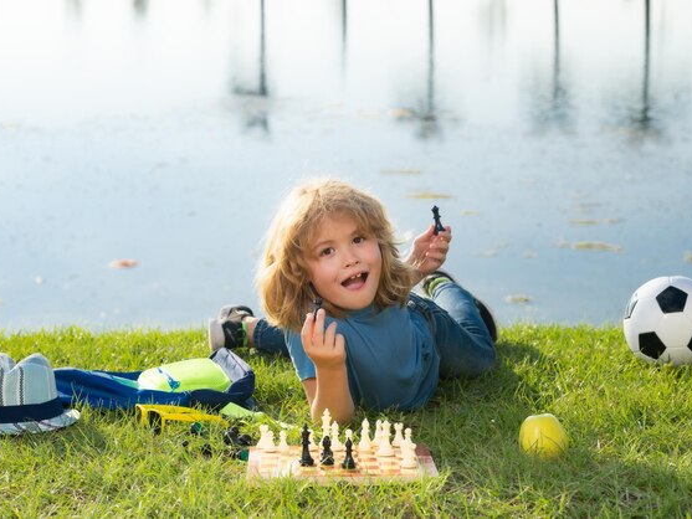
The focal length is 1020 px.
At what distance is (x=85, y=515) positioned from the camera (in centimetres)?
316

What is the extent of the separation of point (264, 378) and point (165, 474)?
43.8 inches

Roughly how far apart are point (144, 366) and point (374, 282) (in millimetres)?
1437

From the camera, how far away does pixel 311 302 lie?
394 cm

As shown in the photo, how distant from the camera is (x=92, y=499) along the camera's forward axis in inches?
131

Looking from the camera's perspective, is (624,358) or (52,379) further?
(624,358)

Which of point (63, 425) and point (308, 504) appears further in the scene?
point (63, 425)

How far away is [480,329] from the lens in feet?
15.2

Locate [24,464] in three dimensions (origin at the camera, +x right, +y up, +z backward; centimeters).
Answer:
(-113, -72, -355)

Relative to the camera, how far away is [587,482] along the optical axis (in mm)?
3318

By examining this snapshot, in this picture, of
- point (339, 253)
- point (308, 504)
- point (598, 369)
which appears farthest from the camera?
point (598, 369)

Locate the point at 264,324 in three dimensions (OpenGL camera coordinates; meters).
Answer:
(-0.39, -0.31, -4.85)

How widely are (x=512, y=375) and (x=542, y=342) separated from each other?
62 centimetres

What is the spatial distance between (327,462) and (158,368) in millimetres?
1285

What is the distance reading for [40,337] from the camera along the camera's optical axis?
5.23 m

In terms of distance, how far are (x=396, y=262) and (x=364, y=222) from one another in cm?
29

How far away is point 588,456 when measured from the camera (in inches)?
139

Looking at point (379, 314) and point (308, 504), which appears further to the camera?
point (379, 314)

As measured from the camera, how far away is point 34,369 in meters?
3.85

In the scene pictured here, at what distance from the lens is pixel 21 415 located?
12.6 feet

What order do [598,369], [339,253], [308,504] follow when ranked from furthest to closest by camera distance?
[598,369], [339,253], [308,504]

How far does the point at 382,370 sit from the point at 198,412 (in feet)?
2.40

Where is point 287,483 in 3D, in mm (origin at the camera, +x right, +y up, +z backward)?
(-187, -717, -3256)
